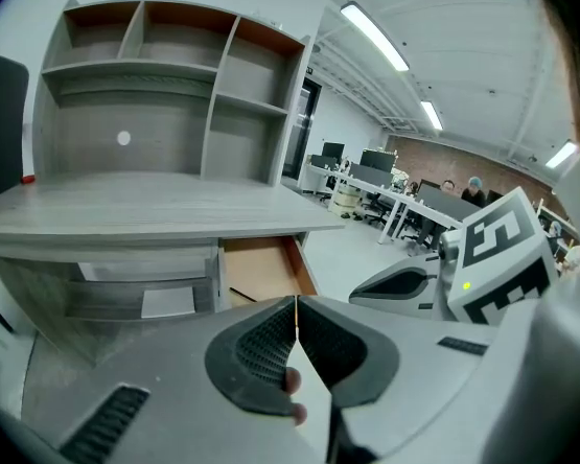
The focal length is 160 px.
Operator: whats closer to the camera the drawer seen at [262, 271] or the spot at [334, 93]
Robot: The drawer seen at [262, 271].
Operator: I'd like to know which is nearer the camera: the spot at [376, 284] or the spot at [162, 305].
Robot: The spot at [376, 284].
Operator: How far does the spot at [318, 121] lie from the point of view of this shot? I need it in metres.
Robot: 3.11 metres.
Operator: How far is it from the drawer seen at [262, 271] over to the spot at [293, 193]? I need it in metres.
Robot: 0.31 metres.
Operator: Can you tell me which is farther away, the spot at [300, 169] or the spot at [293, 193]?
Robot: The spot at [300, 169].
